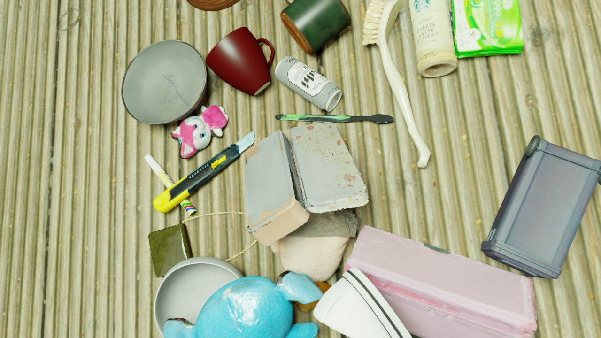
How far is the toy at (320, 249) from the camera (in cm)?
61.1
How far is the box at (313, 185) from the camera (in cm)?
58.5
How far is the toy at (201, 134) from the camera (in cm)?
70.1
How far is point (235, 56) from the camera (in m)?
0.650
